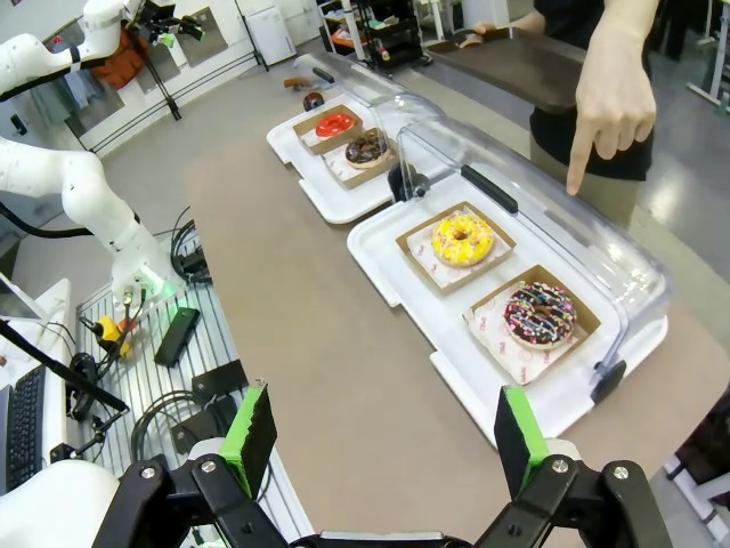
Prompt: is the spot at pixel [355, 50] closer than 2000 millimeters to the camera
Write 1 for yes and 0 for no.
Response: 0

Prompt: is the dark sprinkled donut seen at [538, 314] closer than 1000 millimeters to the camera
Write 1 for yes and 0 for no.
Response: 1

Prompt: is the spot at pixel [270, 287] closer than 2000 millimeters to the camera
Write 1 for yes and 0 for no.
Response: 1

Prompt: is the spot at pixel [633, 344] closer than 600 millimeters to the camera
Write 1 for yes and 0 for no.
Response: 1

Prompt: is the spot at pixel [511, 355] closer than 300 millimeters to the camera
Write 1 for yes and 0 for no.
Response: 0

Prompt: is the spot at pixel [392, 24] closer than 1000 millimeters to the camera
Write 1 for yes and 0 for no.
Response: 0

